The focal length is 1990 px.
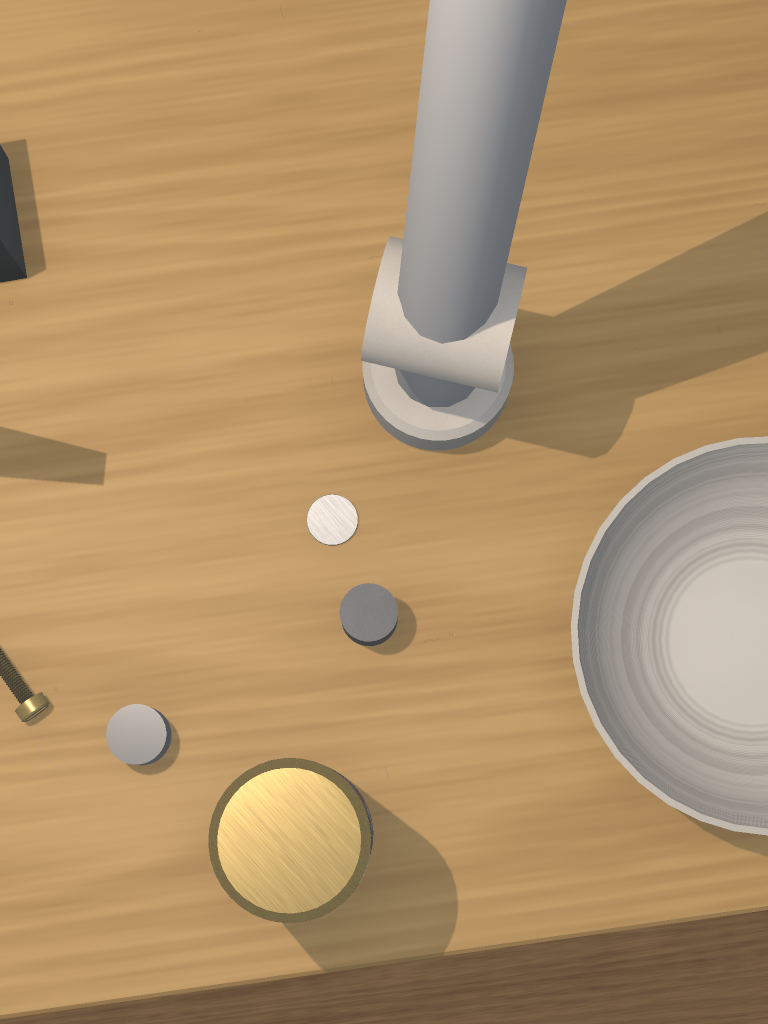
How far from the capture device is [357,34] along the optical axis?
38.53 inches

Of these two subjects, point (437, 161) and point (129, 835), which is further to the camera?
point (129, 835)

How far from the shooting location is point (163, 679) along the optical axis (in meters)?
0.934

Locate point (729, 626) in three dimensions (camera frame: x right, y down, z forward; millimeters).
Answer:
(162, 54, 933)

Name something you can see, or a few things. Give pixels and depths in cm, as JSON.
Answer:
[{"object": "can", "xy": [290, 840], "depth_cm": 80.3}, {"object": "coin", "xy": [332, 519], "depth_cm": 94.3}]

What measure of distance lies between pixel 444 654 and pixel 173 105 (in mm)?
299

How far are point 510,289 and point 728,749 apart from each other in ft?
0.840

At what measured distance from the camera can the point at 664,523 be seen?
36.29 inches

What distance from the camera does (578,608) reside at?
2.906 feet

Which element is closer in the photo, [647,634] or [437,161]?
[437,161]

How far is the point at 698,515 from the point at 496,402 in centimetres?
10.8

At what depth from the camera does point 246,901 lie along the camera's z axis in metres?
0.800

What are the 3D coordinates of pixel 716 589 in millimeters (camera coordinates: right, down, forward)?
(156, 36, 935)

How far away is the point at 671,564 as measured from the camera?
93.3 centimetres

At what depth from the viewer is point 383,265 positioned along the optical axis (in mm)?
802

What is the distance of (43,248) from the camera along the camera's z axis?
37.94 inches

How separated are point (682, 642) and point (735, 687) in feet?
0.105
